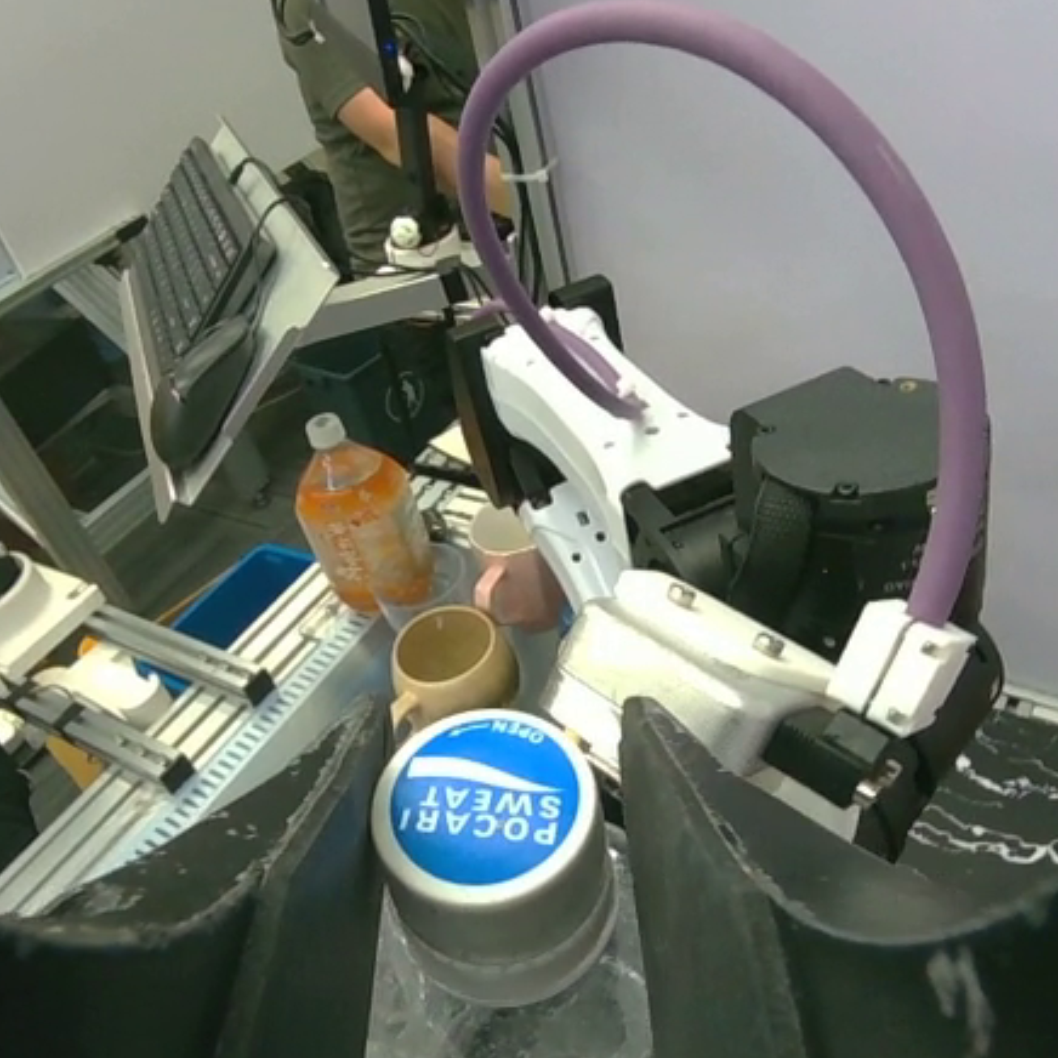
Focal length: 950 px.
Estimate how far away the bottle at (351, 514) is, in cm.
87.3
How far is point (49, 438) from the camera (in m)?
2.603
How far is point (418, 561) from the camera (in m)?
0.897
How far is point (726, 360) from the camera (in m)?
0.719
